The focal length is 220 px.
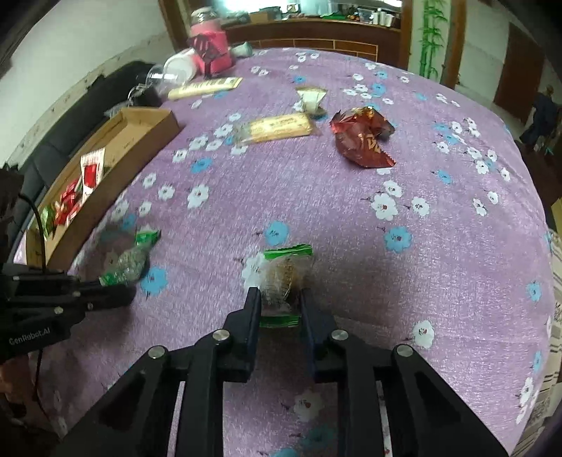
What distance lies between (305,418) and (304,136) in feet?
0.797

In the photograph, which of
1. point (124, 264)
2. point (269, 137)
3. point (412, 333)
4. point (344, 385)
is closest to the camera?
point (344, 385)

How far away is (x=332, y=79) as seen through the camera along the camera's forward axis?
286 mm

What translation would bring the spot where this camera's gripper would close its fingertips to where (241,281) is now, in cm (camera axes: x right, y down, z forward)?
(-2.5, -0.7, 1.1)

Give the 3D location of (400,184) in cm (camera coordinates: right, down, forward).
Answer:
(10.8, -4.7, 16.5)

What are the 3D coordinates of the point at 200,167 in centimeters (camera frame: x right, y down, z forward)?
(-8.0, -7.1, 20.4)

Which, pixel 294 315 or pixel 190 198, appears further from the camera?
pixel 190 198

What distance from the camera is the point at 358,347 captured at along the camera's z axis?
2.72 inches

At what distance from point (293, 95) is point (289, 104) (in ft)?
0.104

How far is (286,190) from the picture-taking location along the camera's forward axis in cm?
17.5

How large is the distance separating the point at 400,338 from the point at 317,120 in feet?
0.758

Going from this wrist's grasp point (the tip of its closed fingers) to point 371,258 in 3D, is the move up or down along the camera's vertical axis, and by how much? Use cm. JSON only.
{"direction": "up", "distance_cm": 2.2}

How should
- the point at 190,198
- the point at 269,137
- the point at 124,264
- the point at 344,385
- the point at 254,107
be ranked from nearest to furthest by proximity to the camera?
the point at 344,385 < the point at 124,264 < the point at 190,198 < the point at 269,137 < the point at 254,107

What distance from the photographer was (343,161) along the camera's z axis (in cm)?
18.6

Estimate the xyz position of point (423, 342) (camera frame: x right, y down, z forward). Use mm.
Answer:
(92, 67, 102)

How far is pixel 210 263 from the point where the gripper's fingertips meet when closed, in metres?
0.056

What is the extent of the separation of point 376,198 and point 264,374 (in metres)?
0.152

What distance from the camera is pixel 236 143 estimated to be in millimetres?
215

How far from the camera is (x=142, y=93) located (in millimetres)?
290

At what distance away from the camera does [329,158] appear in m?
0.190

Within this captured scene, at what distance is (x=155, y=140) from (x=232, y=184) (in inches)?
5.33

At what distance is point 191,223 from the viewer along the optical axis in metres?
0.170

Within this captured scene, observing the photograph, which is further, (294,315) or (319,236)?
(319,236)

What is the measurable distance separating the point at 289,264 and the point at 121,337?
14.8 cm

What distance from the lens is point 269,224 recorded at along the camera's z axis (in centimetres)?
16.1

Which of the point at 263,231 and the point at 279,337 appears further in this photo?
the point at 263,231

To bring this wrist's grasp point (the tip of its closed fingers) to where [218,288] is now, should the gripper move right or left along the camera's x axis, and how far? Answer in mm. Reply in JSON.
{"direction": "left", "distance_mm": 42}
